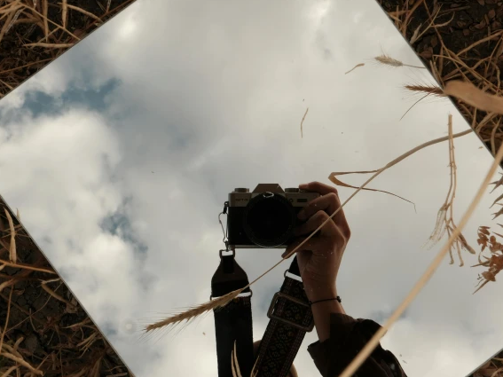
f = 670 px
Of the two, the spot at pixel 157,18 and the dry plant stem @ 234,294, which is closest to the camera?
dry plant stem @ 234,294

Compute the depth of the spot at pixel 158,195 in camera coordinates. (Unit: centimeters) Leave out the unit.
69.9

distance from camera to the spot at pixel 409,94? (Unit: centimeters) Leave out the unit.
70.3

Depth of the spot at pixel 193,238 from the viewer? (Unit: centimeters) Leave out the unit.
68.8

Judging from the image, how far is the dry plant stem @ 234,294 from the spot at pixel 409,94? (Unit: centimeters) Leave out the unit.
30.2

